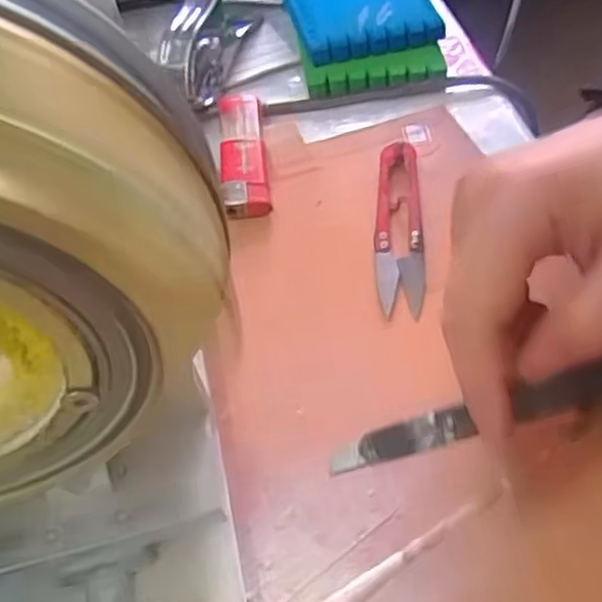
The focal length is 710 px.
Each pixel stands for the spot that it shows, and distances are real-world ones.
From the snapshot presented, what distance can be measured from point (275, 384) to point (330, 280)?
0.188 feet

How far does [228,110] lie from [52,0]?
0.276 m

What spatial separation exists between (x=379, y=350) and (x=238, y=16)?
27.0cm

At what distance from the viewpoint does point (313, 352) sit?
0.298 metres

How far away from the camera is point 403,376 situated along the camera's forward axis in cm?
28.1

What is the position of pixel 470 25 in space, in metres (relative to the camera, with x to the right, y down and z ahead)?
(0.369, -0.596, 1.481)

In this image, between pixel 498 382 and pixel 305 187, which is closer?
pixel 498 382

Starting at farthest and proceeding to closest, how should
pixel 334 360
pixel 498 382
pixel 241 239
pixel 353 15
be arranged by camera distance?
pixel 353 15
pixel 241 239
pixel 334 360
pixel 498 382

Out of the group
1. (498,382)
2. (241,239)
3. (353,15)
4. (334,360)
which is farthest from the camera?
(353,15)

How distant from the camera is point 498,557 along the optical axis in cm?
23.6

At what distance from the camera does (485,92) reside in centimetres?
39.0

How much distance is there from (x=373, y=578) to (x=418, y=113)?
0.260 meters

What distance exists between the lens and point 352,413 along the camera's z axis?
0.902 feet

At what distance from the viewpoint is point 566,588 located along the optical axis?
0.224 metres

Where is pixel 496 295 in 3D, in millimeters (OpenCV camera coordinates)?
(60, -2, 210)

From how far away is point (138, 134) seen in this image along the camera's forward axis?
0.120m

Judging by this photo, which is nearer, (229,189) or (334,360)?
(334,360)

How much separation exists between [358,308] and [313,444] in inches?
2.67

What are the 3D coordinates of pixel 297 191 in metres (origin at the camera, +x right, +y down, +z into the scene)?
(0.000, -0.055, 0.359)

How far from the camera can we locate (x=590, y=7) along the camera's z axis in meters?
1.514

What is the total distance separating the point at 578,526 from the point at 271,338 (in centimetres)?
14.3

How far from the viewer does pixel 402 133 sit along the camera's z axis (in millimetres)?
375

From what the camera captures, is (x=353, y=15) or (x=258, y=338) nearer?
(x=258, y=338)
